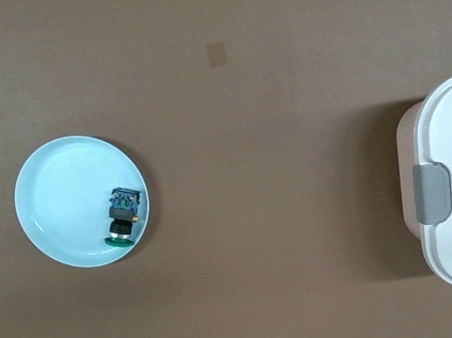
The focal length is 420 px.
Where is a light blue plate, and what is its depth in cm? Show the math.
Location: (66, 181)
Endpoints: (15, 202), (149, 202)
Size in pixels = 149 − 15 = 134 px
Real size ≈ 18.7 cm
Depth = focal length × real size / size in pixels = 420 × 18.7 / 134 = 58.6 cm
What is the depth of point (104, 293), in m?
0.617
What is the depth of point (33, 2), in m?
0.540
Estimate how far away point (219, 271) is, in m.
0.611
